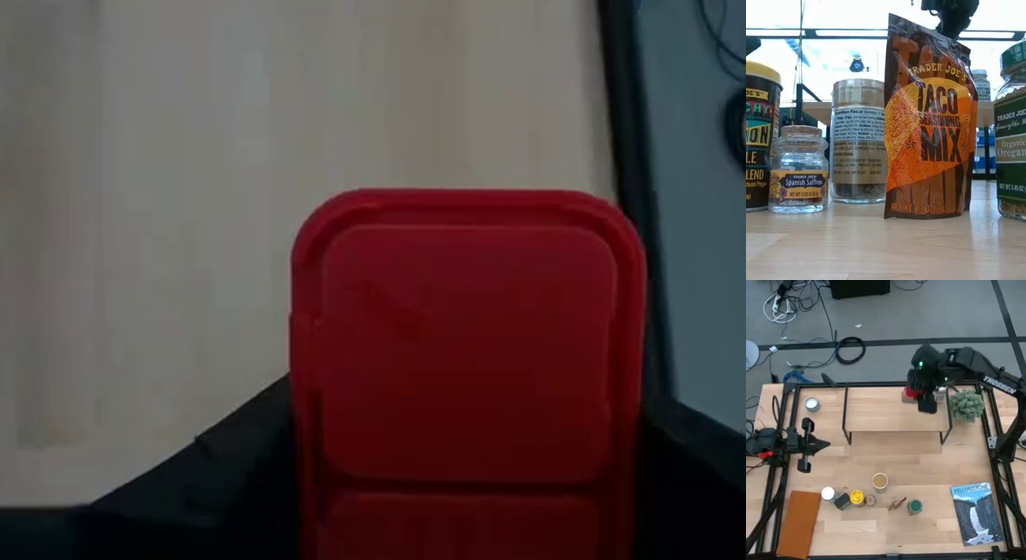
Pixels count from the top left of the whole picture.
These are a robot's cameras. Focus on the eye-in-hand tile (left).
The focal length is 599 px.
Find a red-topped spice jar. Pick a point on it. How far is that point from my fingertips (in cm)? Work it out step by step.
Where the fingertips would meet: pixel (450, 391), depth ≈ 10.9 cm
Red-topped spice jar: pixel (465, 354), depth ≈ 7.8 cm
Ahead = object depth − fingertip depth = 7.8 − 10.9 = -3.1 cm
Right of the fingertips ≈ -0.1 cm
Down from the fingertips ≈ -1.0 cm
Distance = √(ahead² + right² + down²) = √((-3.1)² + (-0.1)² + (-1.0)²) = 3.3 cm
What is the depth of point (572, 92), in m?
0.42
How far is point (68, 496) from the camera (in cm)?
34.1
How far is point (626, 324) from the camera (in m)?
0.08
